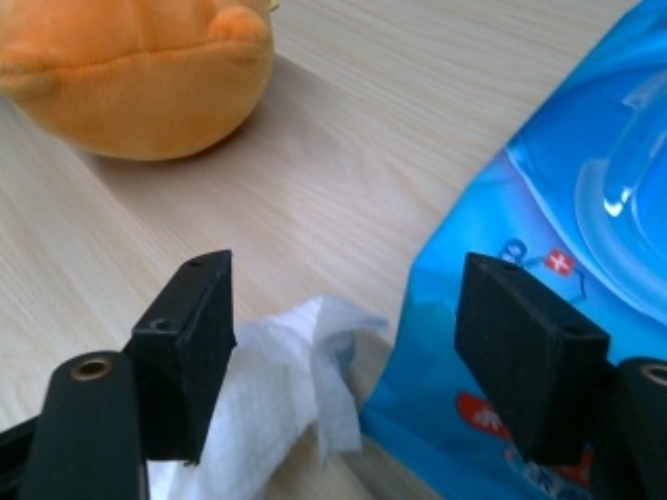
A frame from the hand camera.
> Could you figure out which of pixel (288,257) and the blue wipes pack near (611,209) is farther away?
pixel (288,257)
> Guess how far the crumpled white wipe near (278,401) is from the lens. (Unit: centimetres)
approx. 12.5 centimeters
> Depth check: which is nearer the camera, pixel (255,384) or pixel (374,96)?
pixel (255,384)
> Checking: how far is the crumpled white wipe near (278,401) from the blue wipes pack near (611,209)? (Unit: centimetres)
approx. 11.0 centimeters
